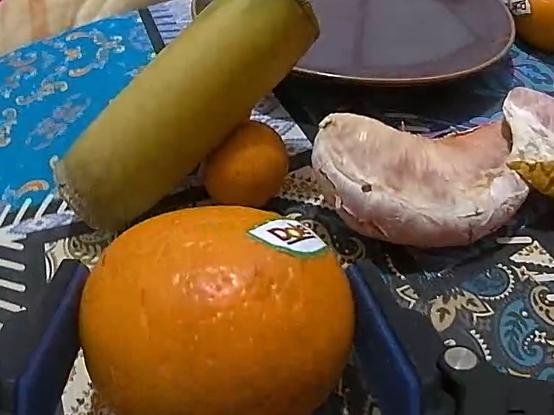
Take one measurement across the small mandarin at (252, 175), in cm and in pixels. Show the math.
True size ≈ 2.6 cm
Edges: (221, 144), (274, 197)
Size in the image = √((274 − 221)² + (197 − 144)²) = 75 px
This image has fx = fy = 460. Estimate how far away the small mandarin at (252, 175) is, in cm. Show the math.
Distance from the camera = focal length × true size ÷ size in the image = 460 × 2.6 ÷ 75 = 15.9 cm
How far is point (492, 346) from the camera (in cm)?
11.2
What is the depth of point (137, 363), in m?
0.08
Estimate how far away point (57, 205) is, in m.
0.18
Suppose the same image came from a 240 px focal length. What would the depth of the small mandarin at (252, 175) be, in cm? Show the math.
Distance from the camera = focal length × true size ÷ size in the image = 240 × 2.6 ÷ 75 = 8.3 cm
